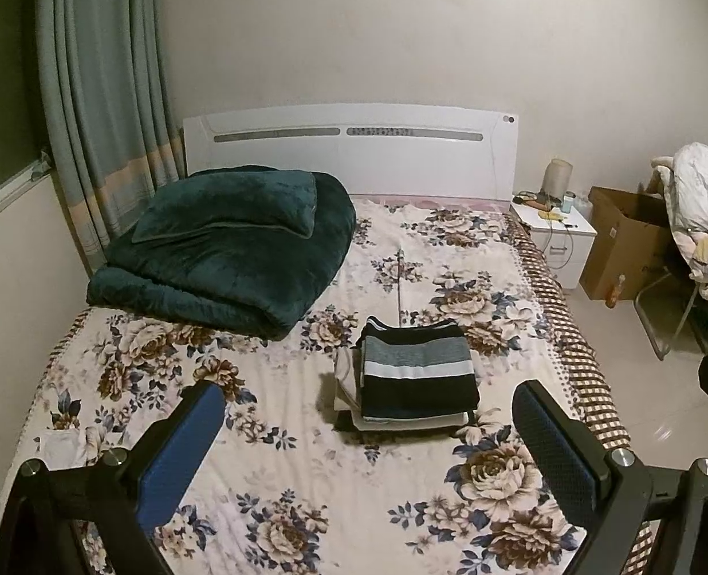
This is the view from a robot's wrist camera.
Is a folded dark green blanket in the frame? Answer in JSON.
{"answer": true}
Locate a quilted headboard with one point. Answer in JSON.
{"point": null}
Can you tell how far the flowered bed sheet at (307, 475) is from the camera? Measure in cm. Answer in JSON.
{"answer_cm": 62.7}
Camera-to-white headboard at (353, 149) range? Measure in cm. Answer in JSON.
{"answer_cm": 157.7}
